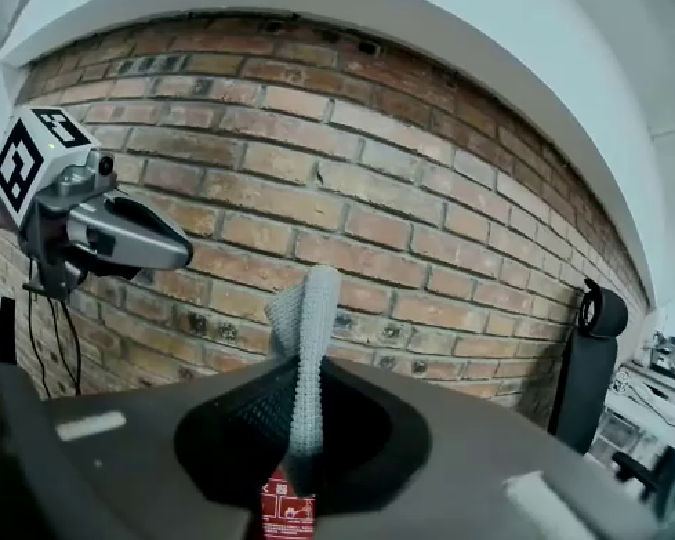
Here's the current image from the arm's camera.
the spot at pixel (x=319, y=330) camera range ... 103 millimeters
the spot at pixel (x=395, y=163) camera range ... 334 millimeters
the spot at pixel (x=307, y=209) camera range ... 318 millimeters
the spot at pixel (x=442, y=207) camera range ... 362 millimeters
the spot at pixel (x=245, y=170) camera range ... 292 millimeters
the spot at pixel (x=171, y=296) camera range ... 298 millimeters
